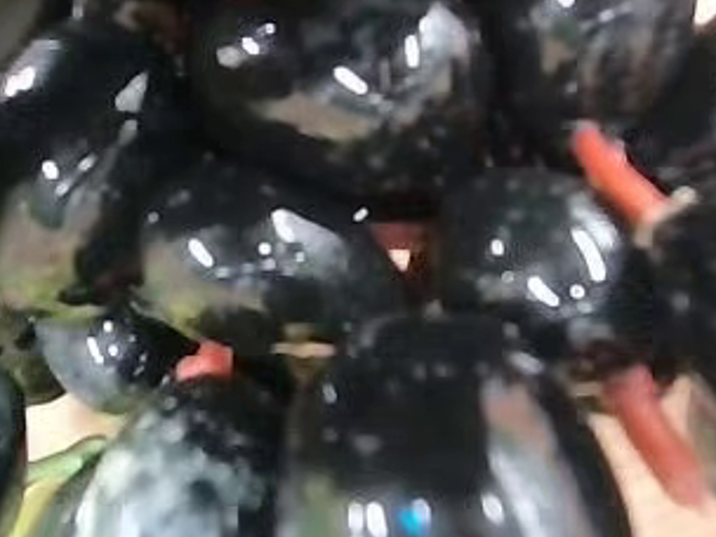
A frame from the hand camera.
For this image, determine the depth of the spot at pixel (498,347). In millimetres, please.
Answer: approximately 64 mm
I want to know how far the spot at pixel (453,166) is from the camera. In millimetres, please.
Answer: approximately 73 mm
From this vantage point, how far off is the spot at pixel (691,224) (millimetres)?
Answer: approximately 70 mm
